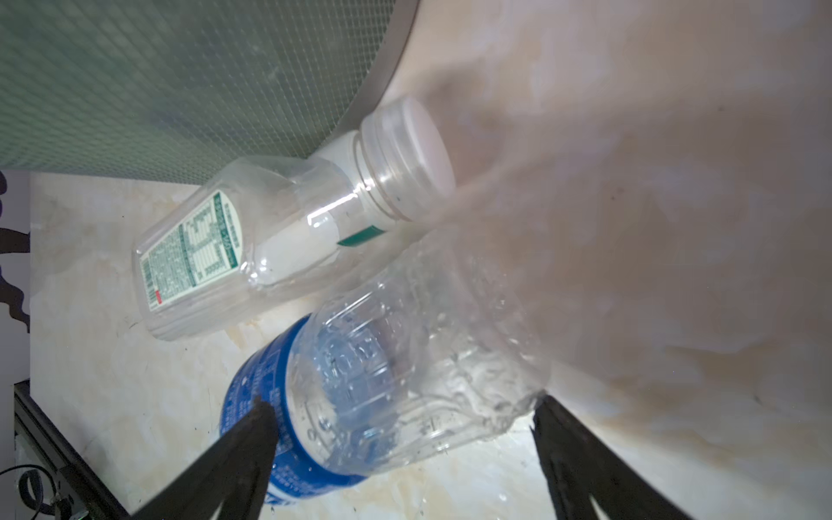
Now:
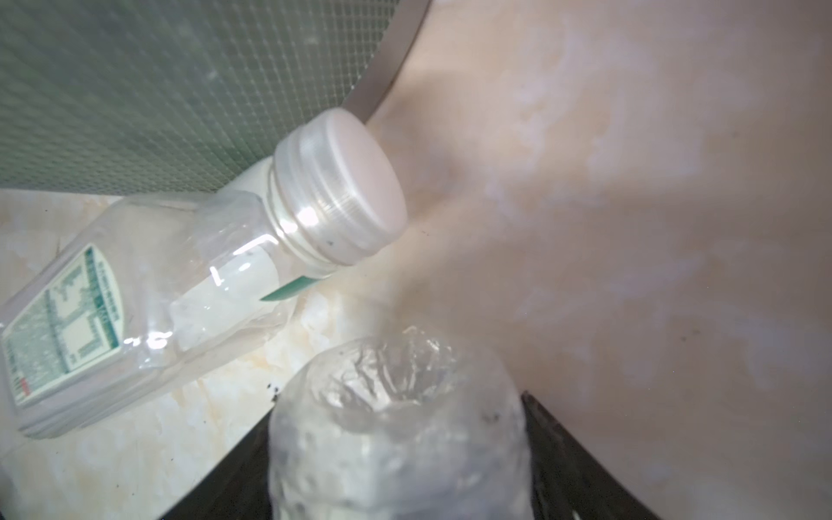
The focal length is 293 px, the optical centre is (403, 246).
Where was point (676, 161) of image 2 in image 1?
[603, 59]
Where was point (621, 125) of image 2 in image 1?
[559, 41]
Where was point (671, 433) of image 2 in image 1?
[623, 270]
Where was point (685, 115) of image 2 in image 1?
[606, 22]
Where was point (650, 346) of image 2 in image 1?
[600, 206]
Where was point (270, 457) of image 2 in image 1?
moved
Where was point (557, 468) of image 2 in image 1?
on the gripper
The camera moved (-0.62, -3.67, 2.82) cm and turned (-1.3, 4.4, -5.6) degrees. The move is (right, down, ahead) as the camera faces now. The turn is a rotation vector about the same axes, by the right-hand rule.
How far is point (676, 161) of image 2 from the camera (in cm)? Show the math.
Match in image 1: (603, 59)
Lens distortion: small, but non-square pixels can throw off triangulation
Estimated depth ≈ 8.2 cm
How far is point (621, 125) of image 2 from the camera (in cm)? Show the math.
Match in image 1: (559, 41)
Lens distortion: small, but non-square pixels can throw off triangulation
Estimated depth ≈ 8.6 cm
